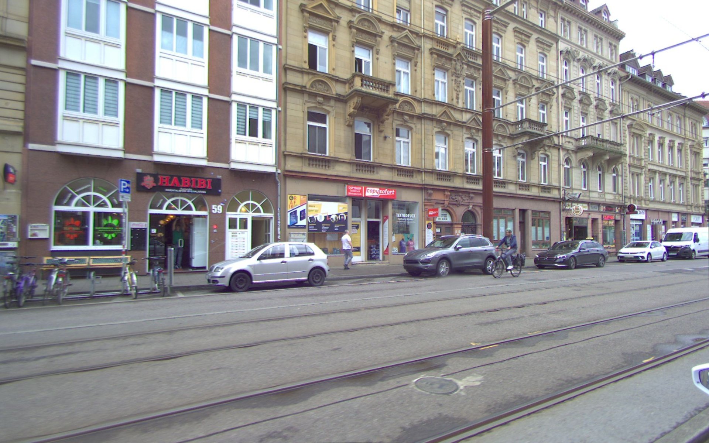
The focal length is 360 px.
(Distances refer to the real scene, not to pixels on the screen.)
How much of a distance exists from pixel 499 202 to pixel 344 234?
12600 mm

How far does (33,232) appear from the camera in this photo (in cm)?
1204

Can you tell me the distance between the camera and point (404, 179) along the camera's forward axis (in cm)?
1988

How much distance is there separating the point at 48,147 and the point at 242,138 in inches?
252

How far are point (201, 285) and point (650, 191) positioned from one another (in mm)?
41947

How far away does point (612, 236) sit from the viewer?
32.4 m

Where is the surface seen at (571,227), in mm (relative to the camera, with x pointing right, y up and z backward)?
(18040, -267, -30541)

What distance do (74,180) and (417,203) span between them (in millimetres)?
15545

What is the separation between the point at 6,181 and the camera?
11789 mm

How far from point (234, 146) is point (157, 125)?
2.83 meters

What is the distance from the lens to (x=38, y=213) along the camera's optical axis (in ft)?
39.8

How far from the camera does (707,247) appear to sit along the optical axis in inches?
1182

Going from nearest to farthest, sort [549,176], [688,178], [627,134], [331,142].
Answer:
[331,142], [549,176], [627,134], [688,178]

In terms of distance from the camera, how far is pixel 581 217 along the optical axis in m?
29.8

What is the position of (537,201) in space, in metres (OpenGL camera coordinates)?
(13.01, 1.61, -26.30)

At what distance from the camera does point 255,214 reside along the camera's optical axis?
17465 mm

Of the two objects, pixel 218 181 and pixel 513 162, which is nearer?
pixel 218 181

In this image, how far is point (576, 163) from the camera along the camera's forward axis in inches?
1147

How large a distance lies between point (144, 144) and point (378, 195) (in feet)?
35.2

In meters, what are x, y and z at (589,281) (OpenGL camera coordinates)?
(7.16, -1.70, -11.22)

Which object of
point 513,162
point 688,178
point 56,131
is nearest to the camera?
point 56,131

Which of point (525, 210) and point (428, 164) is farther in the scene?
point (525, 210)

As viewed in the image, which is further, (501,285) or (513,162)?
(513,162)
